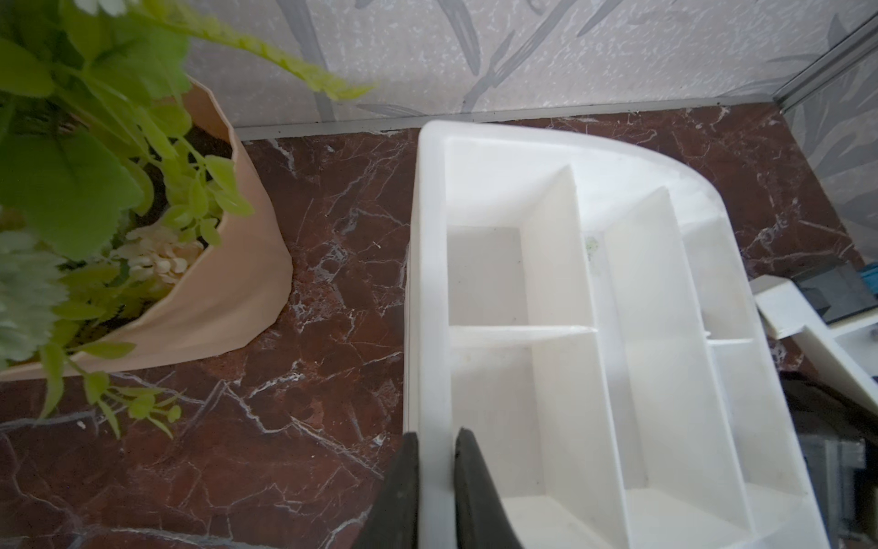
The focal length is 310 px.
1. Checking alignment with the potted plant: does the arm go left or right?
Left
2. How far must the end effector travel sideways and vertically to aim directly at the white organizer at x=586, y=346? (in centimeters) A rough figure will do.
Right: 6 cm, up: 0 cm
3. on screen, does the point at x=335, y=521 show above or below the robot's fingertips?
Below
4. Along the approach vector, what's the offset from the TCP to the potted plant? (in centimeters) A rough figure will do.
9 cm
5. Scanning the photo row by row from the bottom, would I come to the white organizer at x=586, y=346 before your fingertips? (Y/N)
N
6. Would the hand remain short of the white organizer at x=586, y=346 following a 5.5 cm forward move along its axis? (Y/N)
N
